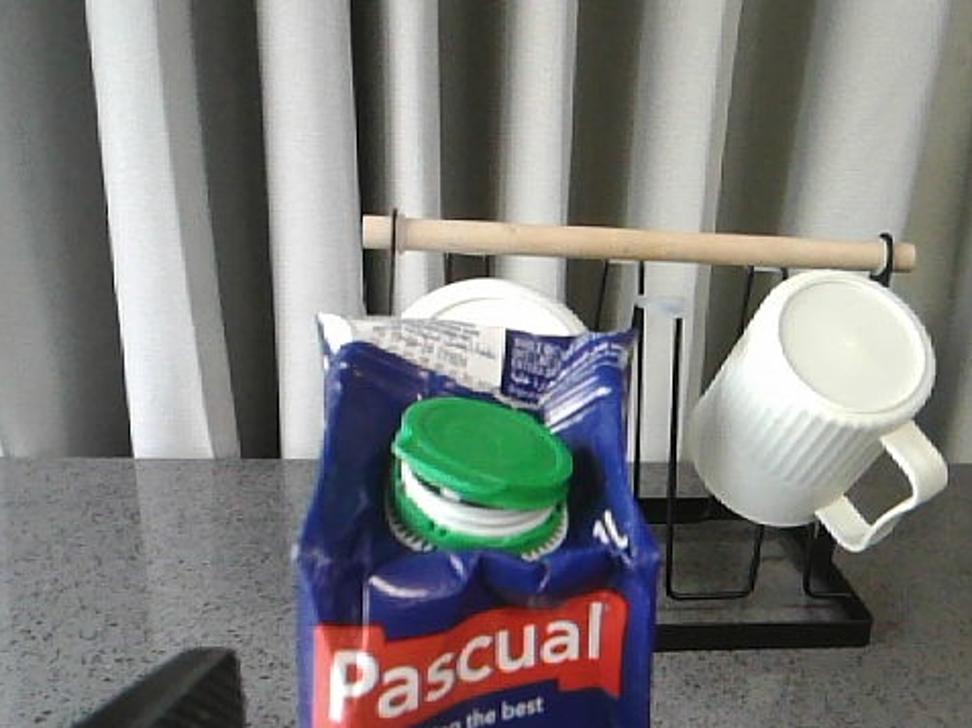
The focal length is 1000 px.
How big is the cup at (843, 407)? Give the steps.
Actual size ≈ 11.3 cm
Edge pixels: (770, 524), (907, 307)
Apparent size = √((907 − 770)² + (524 − 307)²) = 257 px
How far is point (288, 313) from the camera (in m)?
0.571
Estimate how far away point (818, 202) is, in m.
0.601
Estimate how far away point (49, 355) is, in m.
0.577
